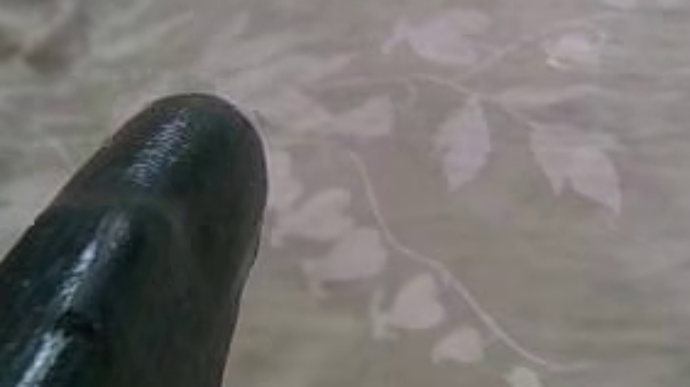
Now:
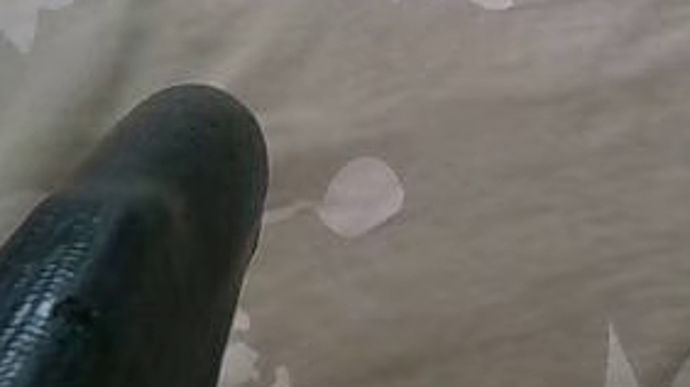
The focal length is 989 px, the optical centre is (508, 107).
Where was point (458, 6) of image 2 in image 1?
[491, 379]
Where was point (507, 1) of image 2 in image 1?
[535, 384]
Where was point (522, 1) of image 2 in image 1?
out of view
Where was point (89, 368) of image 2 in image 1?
on the gripper
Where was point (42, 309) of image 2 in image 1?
on the gripper
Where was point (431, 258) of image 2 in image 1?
out of view
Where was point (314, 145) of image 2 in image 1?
out of view
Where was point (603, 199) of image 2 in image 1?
out of view
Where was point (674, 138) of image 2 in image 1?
out of view
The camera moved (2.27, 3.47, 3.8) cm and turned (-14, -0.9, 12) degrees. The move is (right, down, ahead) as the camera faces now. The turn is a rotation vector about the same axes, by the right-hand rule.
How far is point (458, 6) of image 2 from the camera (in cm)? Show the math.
Match in image 1: (491, 379)
Lens distortion: small
With the camera's turn undone = (491, 379) rotated by (14, 0.9, -12) degrees = (537, 129)
Parallax in y = 129 - 6 = 123 px
Pixels from centre = 129 - 107 = 22 px
Depth = (focal length * move down - pixels from centre * move ahead) / parallax = (989 * 3.47 - 22 * 3.8) / 123 = (3431.83 - 83.6) / 123 = 3348.23 / 123 = 27.2 cm
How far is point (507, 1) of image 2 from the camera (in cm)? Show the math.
Match in image 1: (535, 384)
Lens distortion: small
With the camera's turn undone = (535, 384) rotated by (14, 0.9, -12) degrees = (580, 125)
Parallax in y = 125 - 1 = 124 px
Pixels from centre = 125 - 107 = 18 px
Depth = (focal length * move down - pixels from centre * move ahead) / parallax = (989 * 3.47 - 18 * 3.8) / 124 = (3431.83 - 68.4) / 124 = 3363.43 / 124 = 27.1 cm
